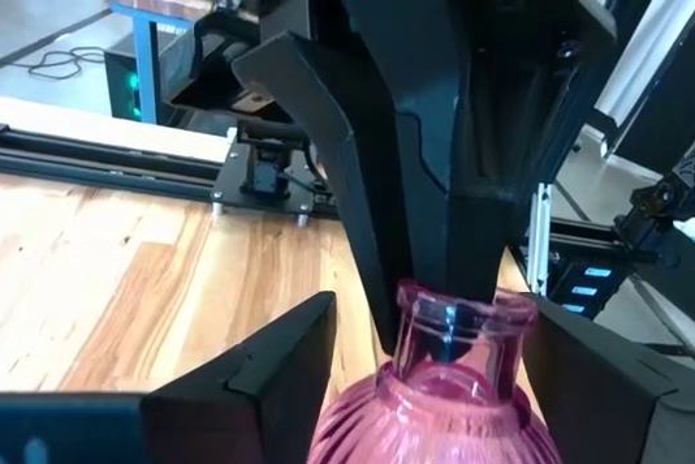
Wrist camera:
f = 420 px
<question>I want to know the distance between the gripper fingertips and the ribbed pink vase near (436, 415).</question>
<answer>35 mm</answer>
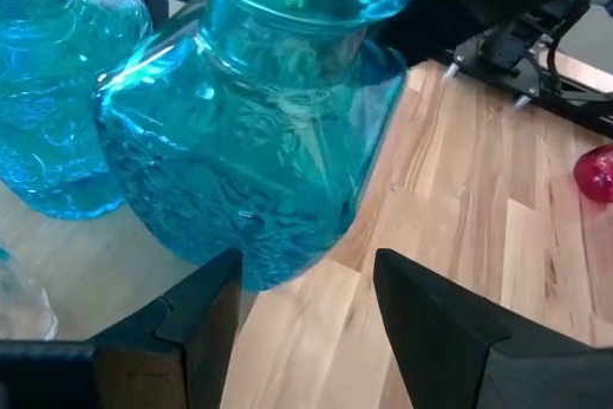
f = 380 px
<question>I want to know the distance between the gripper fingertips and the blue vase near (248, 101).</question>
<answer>50 mm</answer>
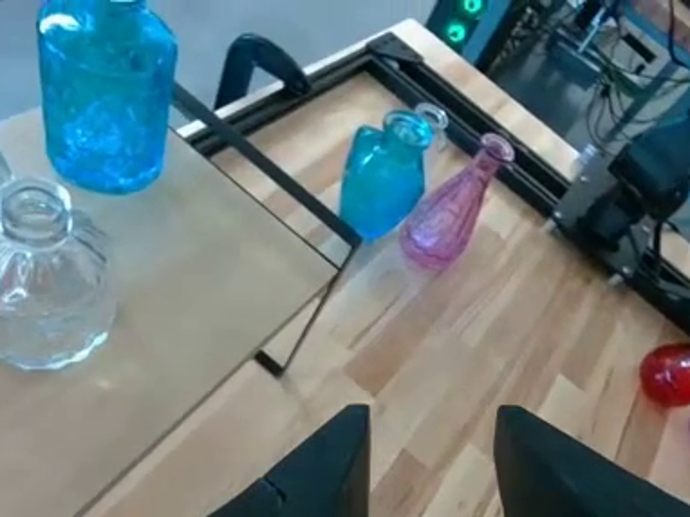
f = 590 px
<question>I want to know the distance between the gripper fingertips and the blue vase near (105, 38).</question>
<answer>270 mm</answer>
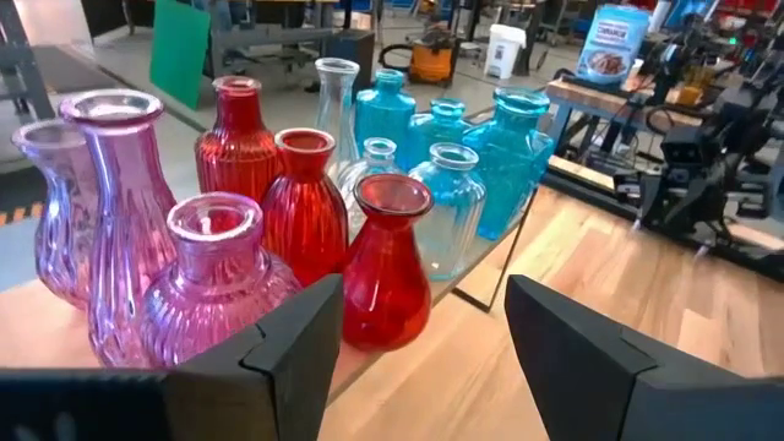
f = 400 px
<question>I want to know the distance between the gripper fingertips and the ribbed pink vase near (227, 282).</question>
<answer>77 mm</answer>
